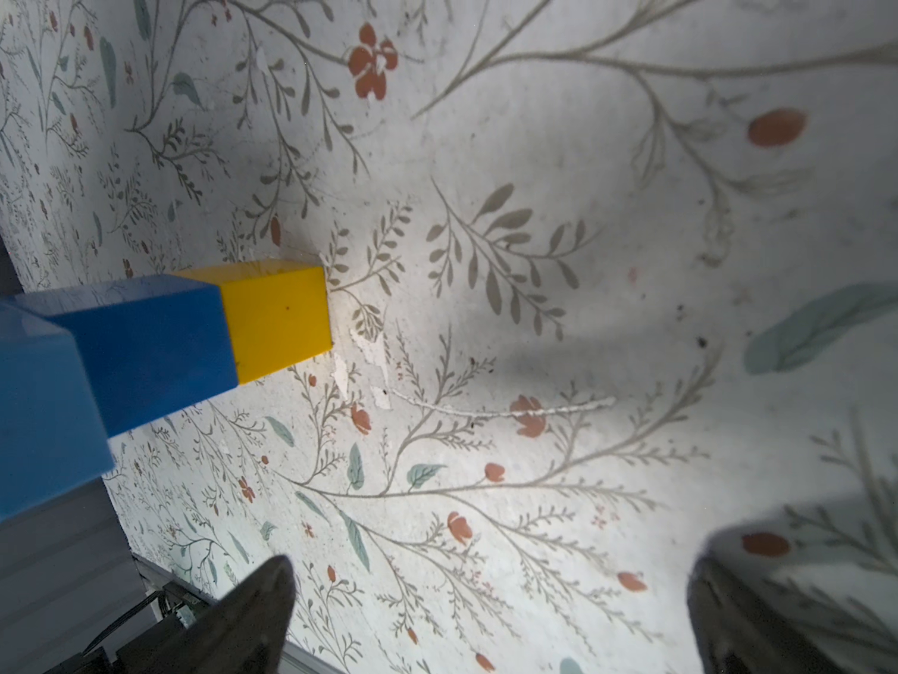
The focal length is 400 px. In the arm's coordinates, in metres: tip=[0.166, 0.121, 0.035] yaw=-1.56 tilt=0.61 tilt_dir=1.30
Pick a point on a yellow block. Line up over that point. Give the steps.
Yellow block: at (276, 311)
Going straight down, the gripper lands at: (554, 507)
Offset right in the picture ≈ -0.099 m
Offset up in the picture ≈ 0.047 m
Picture right, in the arm's axes = (cos(yaw), sin(yaw)) = (cos(-1.56), sin(-1.56)) = (0.011, -1.000)
Picture up, in the arm's axes = (-sin(yaw), cos(yaw)) = (1.000, 0.011)
Move = offset right * picture right + offset up * picture up = -0.099 * (0.011, -1.000) + 0.047 * (1.000, 0.011) = (0.046, 0.100) m
Goal = tip + move = (0.166, 0.121) + (0.046, 0.100) = (0.212, 0.221) m
Length of the move = sqrt(0.046^2 + 0.100^2) = 0.110 m
Lined up to begin with (within 0.02 m)? 0.110 >= 0.02, so no
